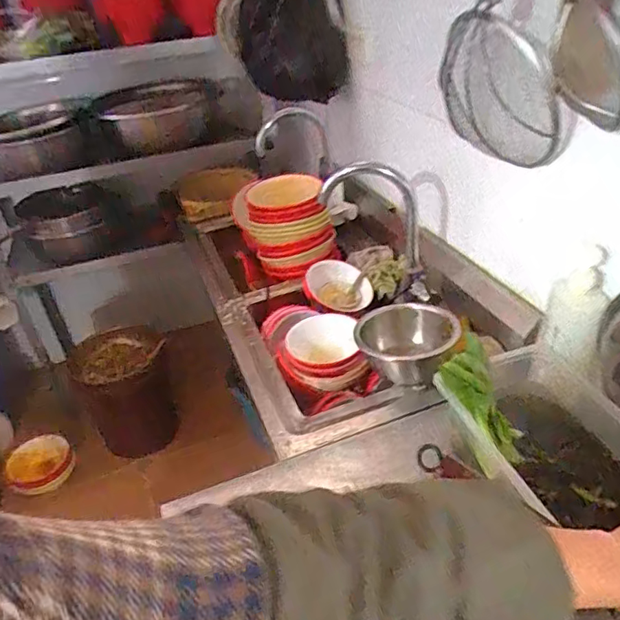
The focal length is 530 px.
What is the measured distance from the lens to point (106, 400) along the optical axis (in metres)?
1.613

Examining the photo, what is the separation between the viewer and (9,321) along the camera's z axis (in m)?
1.759

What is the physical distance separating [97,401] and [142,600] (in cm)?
149.8

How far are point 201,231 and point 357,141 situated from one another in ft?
2.040

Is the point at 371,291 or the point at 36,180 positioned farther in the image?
the point at 36,180

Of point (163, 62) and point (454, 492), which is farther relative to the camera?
point (163, 62)

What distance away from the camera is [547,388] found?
0.836 metres

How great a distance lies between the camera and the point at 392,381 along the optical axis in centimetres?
101.5

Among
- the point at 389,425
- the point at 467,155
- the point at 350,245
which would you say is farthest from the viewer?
the point at 350,245

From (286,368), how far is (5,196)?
1.159 metres

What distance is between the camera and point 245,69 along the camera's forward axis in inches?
66.36

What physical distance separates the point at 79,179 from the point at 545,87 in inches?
59.04

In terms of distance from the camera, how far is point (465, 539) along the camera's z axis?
1.108ft

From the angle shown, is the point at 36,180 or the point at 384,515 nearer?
the point at 384,515

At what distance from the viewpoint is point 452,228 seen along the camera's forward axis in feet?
3.810

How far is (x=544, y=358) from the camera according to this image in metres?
0.833

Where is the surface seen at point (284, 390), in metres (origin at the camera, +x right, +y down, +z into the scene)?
(-0.052, 0.167, 1.098)

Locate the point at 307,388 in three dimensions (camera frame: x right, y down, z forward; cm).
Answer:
(-0.5, 16.1, 107.8)

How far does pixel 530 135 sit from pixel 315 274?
65.7 cm

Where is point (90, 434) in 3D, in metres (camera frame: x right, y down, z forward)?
(-0.655, 0.372, 1.574)

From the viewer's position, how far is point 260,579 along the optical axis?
0.272 m

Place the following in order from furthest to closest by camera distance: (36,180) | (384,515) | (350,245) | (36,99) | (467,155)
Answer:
(36,99) → (36,180) → (350,245) → (467,155) → (384,515)

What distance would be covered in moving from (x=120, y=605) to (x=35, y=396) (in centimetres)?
162.0
